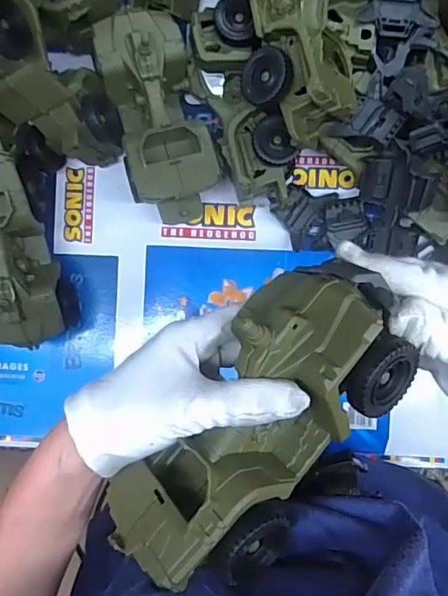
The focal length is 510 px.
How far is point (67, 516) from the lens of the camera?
280 millimetres

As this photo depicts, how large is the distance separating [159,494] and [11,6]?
0.354 m

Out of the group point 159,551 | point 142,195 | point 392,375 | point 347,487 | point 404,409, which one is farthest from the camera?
point 404,409

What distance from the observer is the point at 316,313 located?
0.258 m

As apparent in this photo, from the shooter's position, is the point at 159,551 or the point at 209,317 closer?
the point at 159,551

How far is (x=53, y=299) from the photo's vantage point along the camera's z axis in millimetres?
458

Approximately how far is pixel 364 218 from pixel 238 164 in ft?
0.446

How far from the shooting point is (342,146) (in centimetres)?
47.1

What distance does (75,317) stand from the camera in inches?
20.69

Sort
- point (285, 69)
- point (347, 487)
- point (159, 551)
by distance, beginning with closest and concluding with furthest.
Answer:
point (159, 551) < point (347, 487) < point (285, 69)

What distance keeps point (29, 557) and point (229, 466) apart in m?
0.129

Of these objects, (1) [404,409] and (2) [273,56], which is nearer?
(2) [273,56]

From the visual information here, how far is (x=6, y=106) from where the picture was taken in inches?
17.10

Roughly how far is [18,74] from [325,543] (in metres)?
0.410

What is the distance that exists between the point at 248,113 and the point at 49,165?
0.196 meters

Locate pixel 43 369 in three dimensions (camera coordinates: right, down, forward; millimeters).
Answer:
(-191, 76, 527)

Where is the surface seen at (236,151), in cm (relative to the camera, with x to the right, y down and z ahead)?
(1.1, -13.0, 45.8)

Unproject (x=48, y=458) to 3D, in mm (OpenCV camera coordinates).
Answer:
(-94, 86, 265)

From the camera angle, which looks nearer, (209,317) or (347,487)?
(209,317)

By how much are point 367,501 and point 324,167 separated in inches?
13.01

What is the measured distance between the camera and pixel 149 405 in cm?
25.4

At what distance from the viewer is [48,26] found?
482 millimetres

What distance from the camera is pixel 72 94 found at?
0.440 metres
